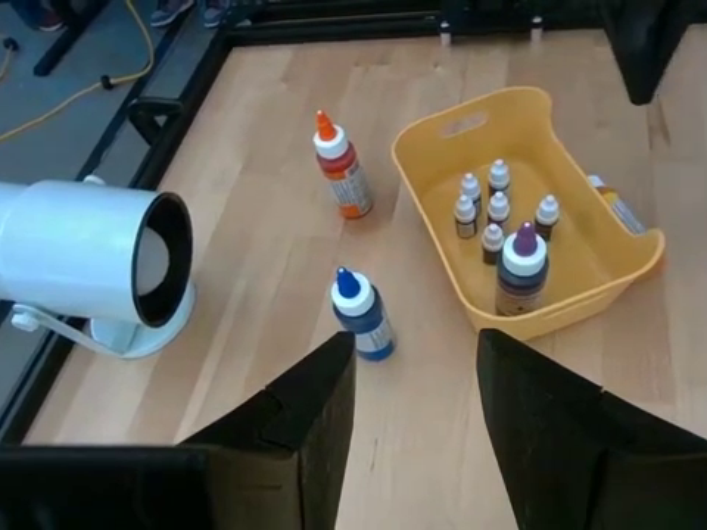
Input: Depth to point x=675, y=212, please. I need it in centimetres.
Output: 39.7 centimetres
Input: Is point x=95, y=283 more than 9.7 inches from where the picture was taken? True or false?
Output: True
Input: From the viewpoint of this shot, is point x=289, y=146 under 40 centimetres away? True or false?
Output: False
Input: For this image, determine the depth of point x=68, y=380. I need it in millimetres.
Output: 452 millimetres
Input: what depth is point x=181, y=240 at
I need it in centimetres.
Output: 41.8 centimetres
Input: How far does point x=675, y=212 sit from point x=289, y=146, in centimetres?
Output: 39.7 centimetres
